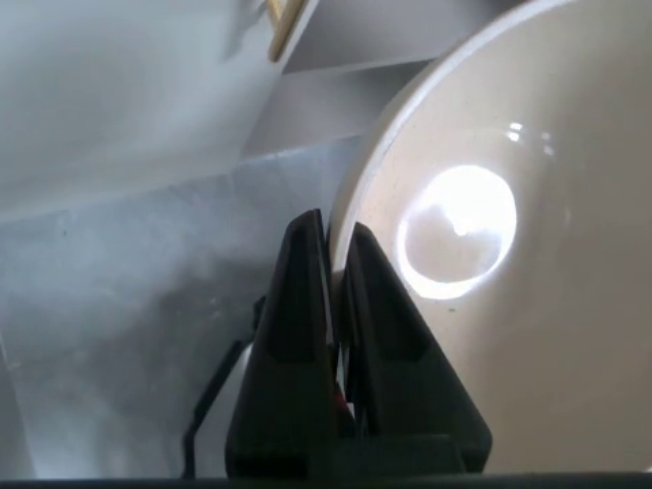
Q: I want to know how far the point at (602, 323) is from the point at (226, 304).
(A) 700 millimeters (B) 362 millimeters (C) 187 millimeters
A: (A) 700 millimeters
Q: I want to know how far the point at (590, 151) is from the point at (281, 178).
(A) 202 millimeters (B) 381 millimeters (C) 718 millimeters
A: (C) 718 millimeters
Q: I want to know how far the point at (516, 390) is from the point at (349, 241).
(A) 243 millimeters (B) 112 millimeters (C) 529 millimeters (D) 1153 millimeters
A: (B) 112 millimeters
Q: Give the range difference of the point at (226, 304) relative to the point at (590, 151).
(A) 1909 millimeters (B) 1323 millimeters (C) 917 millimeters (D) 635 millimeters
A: (D) 635 millimeters
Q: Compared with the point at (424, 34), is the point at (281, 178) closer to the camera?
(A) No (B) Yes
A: (A) No
